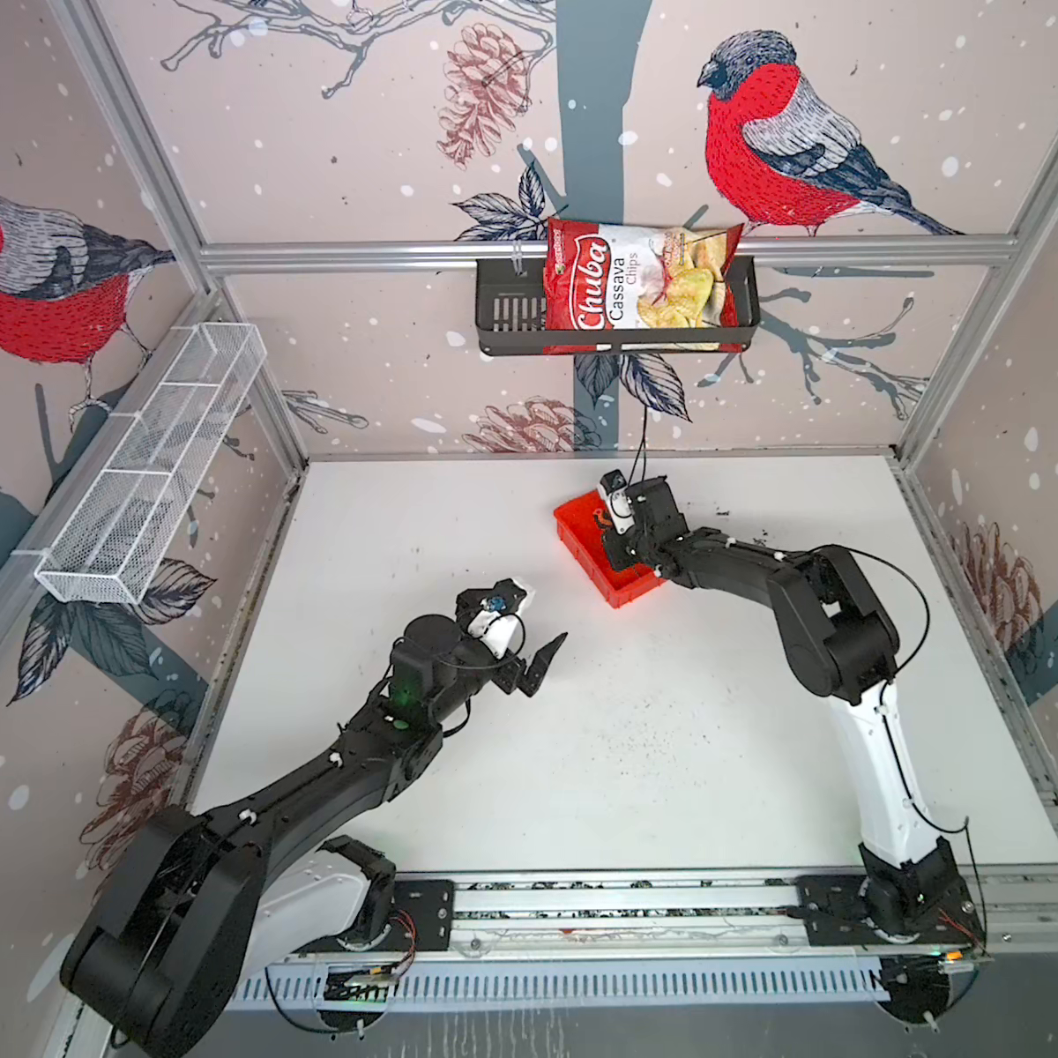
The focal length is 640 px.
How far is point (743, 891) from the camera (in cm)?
78.9
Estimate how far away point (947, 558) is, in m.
1.136
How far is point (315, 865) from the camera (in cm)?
61.2
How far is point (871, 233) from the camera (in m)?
0.944
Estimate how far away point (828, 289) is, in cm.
102.2
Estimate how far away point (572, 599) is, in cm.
104.1
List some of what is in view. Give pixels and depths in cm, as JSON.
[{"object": "red cassava chips bag", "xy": [599, 275], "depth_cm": 89.1}]
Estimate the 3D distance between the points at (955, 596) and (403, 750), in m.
0.914
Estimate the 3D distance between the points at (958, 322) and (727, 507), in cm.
48.1
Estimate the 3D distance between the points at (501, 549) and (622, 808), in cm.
45.3
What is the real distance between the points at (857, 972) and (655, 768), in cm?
30.3
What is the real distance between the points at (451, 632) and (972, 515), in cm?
92.4
